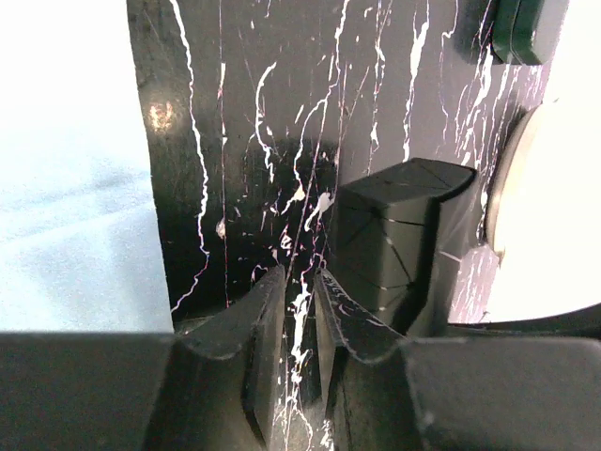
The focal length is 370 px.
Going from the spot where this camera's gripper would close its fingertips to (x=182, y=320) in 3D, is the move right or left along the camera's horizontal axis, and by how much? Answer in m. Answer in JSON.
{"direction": "left", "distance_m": 0.038}

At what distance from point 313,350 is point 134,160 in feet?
0.460

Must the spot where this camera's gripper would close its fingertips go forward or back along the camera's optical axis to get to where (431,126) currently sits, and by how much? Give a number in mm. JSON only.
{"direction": "forward", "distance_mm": 81}

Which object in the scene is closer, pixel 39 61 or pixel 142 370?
pixel 142 370

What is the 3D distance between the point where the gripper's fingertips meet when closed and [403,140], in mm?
107

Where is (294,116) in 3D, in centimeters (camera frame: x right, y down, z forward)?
(-0.3, -4.2, 13.5)

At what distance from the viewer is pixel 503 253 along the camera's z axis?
1.380 feet

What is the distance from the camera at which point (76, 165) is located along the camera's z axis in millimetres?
85

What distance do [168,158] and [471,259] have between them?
1.288 feet

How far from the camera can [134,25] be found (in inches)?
3.38

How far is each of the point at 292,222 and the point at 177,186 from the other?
0.056 m

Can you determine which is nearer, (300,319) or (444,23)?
(300,319)

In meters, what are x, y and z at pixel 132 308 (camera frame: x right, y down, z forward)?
(-0.049, 0.023, 0.106)

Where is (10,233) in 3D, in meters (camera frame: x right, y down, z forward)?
(-0.063, 0.001, 0.079)

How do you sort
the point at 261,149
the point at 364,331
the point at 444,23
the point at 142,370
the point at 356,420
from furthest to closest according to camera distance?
the point at 444,23
the point at 261,149
the point at 364,331
the point at 356,420
the point at 142,370

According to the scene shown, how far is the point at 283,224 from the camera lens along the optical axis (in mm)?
147

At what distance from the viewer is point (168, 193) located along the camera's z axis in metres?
0.105

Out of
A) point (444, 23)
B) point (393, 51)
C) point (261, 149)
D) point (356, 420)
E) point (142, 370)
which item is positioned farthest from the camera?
point (444, 23)

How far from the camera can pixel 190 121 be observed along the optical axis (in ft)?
0.341

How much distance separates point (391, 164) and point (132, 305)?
0.491 ft

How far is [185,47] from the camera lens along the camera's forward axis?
9.7cm

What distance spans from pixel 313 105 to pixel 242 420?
0.372 feet

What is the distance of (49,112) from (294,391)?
168mm

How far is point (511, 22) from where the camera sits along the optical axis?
0.829ft

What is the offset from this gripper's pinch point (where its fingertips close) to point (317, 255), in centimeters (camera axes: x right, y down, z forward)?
(0.9, -0.7, 2.4)

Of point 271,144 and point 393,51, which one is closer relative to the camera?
point 271,144

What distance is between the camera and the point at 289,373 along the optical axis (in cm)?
18.4
